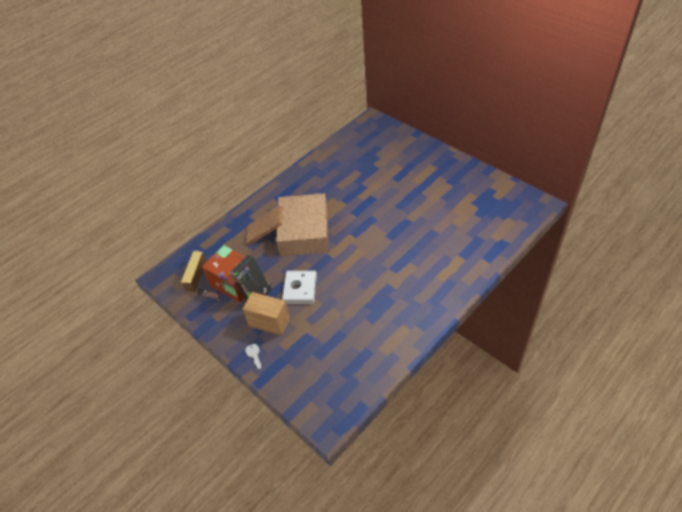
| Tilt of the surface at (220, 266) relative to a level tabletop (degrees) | 1° |
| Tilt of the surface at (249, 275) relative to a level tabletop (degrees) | 71° |
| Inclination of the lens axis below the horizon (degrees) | 50° |
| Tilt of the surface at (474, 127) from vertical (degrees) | 0° |
